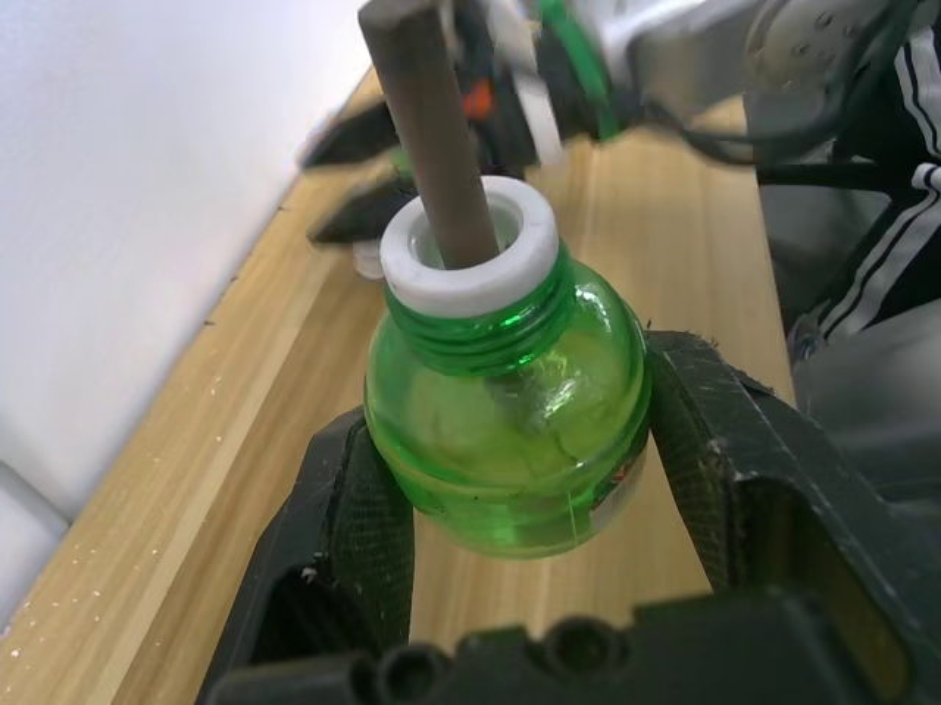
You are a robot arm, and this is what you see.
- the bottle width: 4.1 centimetres
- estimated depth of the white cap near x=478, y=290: 6.6 centimetres
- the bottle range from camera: 7.6 centimetres
